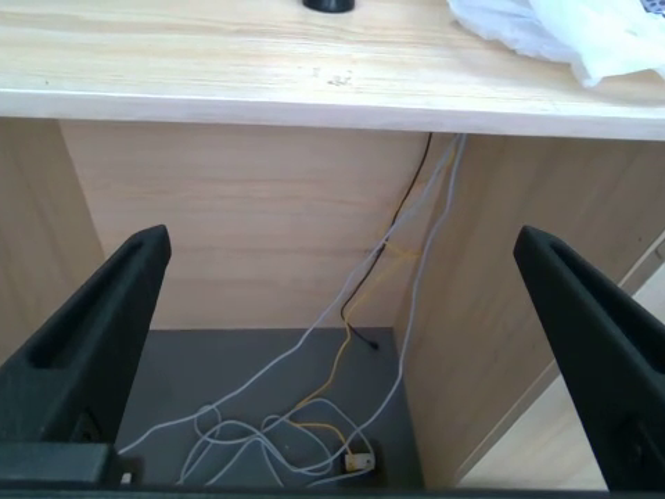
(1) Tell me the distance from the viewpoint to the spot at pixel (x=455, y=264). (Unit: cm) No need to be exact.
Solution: 91
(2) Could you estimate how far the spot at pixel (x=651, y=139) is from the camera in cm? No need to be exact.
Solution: 33
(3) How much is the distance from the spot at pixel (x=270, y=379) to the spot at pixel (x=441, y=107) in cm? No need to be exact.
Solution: 102
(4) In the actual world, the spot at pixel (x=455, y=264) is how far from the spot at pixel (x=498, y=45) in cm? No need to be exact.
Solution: 55
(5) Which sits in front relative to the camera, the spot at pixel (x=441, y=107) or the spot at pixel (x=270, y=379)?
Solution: spot at pixel (x=441, y=107)
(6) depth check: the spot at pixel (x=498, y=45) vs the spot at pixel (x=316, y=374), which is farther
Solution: spot at pixel (x=316, y=374)
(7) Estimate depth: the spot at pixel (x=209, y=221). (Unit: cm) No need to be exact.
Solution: 99
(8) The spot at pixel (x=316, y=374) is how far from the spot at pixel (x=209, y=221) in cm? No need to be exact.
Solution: 51
